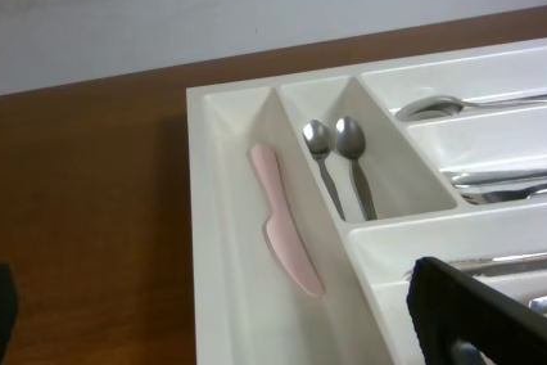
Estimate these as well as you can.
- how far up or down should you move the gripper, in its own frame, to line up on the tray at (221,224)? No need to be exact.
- Down: 12 cm
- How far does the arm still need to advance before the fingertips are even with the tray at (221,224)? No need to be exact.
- About 17 cm
